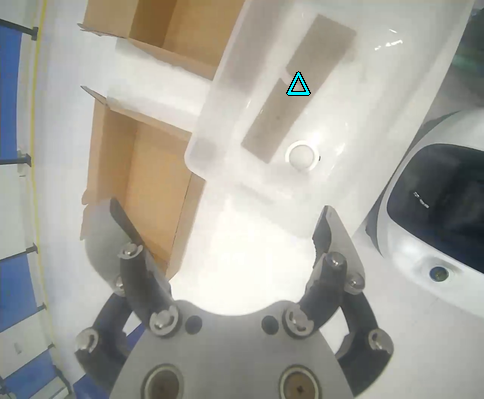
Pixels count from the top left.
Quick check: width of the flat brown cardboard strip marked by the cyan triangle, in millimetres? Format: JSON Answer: {"value_mm": 56}
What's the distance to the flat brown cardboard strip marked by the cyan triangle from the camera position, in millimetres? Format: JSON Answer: {"value_mm": 263}
